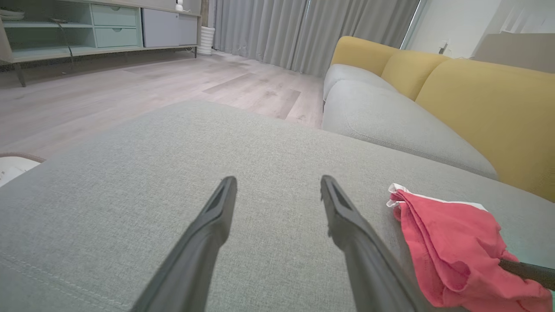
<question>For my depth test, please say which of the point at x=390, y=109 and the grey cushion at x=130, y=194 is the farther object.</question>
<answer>the point at x=390, y=109</answer>
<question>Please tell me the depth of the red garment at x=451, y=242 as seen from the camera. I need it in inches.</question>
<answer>~8 in</answer>
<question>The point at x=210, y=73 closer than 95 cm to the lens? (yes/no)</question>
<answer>no</answer>
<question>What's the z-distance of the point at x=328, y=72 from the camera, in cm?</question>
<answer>~242 cm</answer>
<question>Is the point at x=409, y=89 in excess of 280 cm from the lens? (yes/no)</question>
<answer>no</answer>
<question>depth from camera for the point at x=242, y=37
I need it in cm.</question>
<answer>~350 cm</answer>
